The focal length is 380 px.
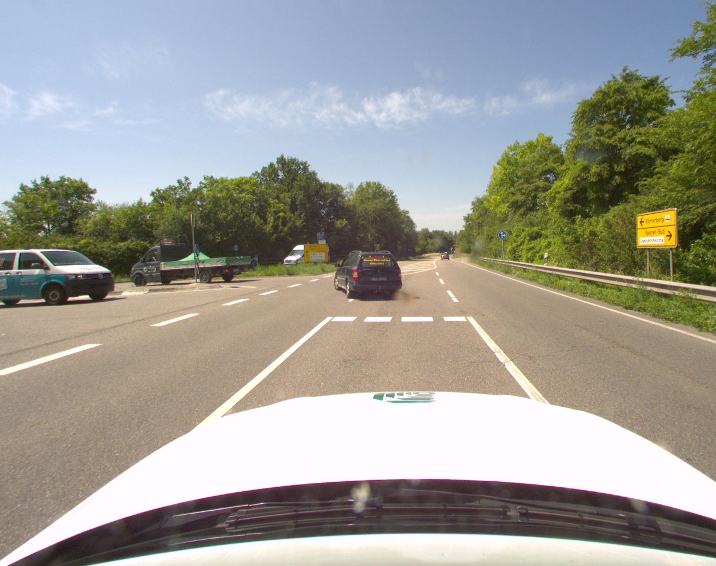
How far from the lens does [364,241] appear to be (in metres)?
69.3

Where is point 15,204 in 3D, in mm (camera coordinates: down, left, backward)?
(-6804, 29089, -35704)

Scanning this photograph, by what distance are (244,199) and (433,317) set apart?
133 feet

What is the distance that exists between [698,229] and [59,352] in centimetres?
1581

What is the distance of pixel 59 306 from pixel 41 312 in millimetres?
1643

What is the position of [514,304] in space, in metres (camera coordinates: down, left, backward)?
(0.57, -4.26, -10.02)

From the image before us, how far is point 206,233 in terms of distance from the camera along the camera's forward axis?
130ft

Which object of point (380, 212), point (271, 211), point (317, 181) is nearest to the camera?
point (271, 211)

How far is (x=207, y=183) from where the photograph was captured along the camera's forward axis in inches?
1855

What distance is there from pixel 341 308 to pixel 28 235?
3851cm

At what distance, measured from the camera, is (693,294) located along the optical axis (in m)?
6.92

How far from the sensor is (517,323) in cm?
741

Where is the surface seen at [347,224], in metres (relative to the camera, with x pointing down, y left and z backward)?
(-9.31, 1.41, -61.64)

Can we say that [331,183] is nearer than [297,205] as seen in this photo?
No

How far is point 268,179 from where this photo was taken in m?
55.6

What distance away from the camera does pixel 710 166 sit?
8.76 metres

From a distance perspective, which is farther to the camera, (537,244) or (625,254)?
(537,244)

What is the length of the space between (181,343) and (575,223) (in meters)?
17.3

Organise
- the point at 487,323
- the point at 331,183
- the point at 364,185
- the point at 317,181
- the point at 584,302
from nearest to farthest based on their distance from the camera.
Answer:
the point at 487,323 → the point at 584,302 → the point at 317,181 → the point at 331,183 → the point at 364,185

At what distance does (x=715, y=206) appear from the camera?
9859 millimetres

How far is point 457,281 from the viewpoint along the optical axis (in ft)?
57.6

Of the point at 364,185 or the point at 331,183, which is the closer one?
the point at 331,183

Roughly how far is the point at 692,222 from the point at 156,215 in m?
40.7
